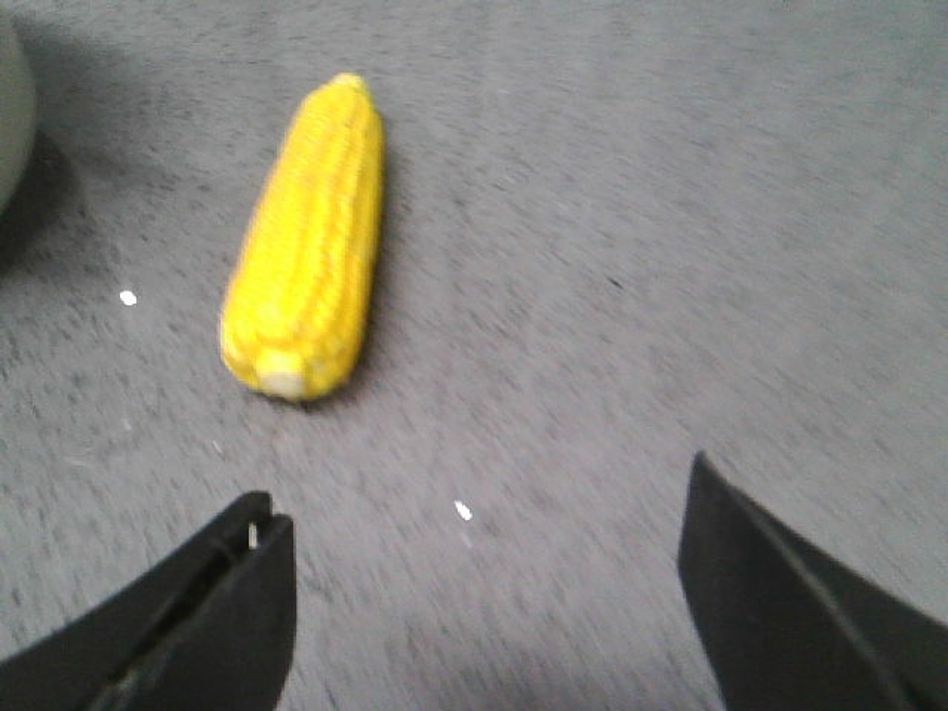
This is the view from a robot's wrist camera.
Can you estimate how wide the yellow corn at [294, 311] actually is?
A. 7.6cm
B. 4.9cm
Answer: B. 4.9cm
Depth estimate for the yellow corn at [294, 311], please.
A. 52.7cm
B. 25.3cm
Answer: B. 25.3cm
